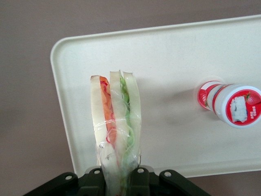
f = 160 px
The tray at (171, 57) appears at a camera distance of 25.5 centimeters.
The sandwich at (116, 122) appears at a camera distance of 12.3 centimeters.
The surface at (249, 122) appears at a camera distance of 18.5 centimeters.
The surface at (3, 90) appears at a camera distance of 27.0 centimeters.
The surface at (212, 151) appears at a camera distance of 29.3 centimeters.
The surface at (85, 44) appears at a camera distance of 25.1 centimeters.
